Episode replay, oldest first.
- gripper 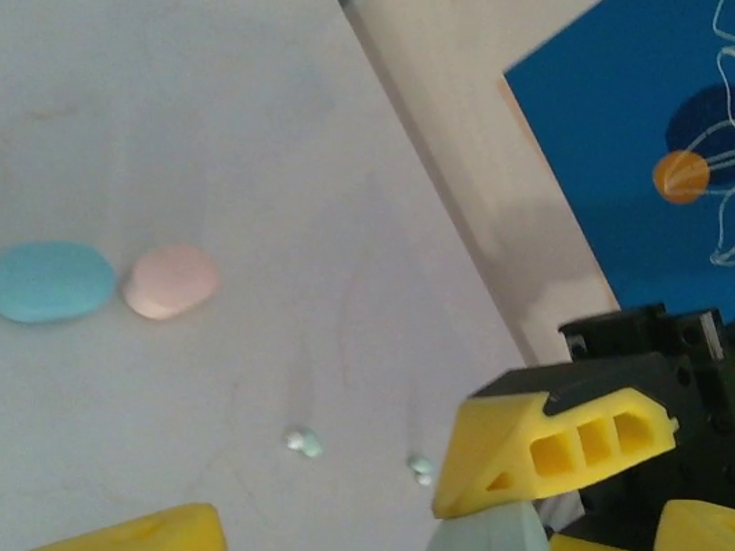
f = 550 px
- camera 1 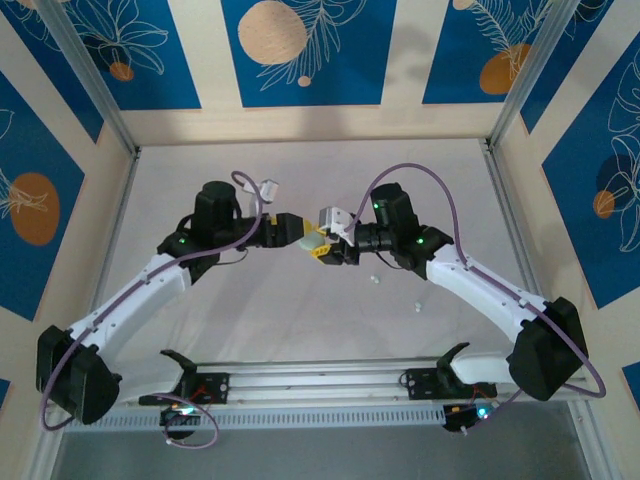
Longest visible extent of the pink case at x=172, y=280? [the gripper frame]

6.0 centimetres

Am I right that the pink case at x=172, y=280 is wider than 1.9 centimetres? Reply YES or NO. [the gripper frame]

YES

